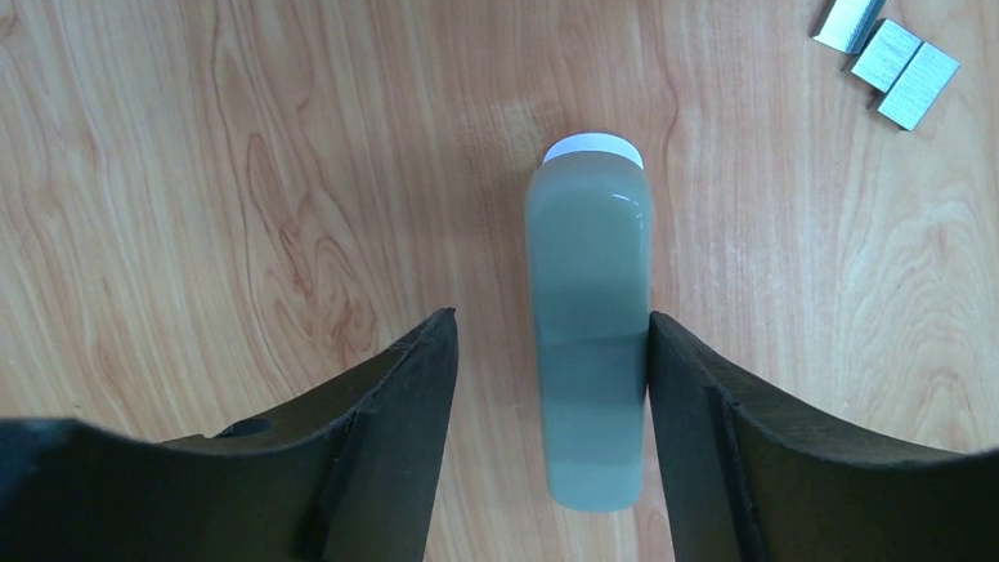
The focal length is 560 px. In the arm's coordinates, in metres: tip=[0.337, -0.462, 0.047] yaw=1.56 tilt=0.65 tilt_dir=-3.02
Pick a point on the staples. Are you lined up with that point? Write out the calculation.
Staples: at (886, 52)
Spot straight below the gripper: (550, 323)
Offset right in the picture: about 0.088 m
Offset up in the picture: about 0.073 m
Picture right, in the arm's axes = (cos(yaw), sin(yaw)) = (cos(1.56), sin(1.56)) = (0.011, 1.000)
Picture up, in the arm's axes = (-sin(yaw), cos(yaw)) = (-1.000, 0.011)
Move = offset right * picture right + offset up * picture up = 0.088 * (0.011, 1.000) + 0.073 * (-1.000, 0.011) = (-0.072, 0.089) m
Goal = tip + move = (0.337, -0.462) + (-0.072, 0.089) = (0.265, -0.373) m
Distance to move = sqrt((-0.072)^2 + 0.089^2) = 0.114 m
Lined up (within 0.02 m)? 0.114 >= 0.02, so no
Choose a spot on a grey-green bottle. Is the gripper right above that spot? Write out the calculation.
Grey-green bottle: at (590, 240)
Spot straight below the gripper: (550, 323)
Offset right in the picture: about 0.010 m
Offset up in the picture: about 0.027 m
Picture right, in the arm's axes = (cos(yaw), sin(yaw)) = (cos(1.56), sin(1.56)) = (0.011, 1.000)
Picture up, in the arm's axes = (-sin(yaw), cos(yaw)) = (-1.000, 0.011)
Move = offset right * picture right + offset up * picture up = 0.010 * (0.011, 1.000) + 0.027 * (-1.000, 0.011) = (-0.027, 0.010) m
Goal = tip + move = (0.337, -0.462) + (-0.027, 0.010) = (0.310, -0.452) m
Distance to move = sqrt((-0.027)^2 + 0.010^2) = 0.029 m
Lined up (within 0.02 m)? 0.029 >= 0.02, so no
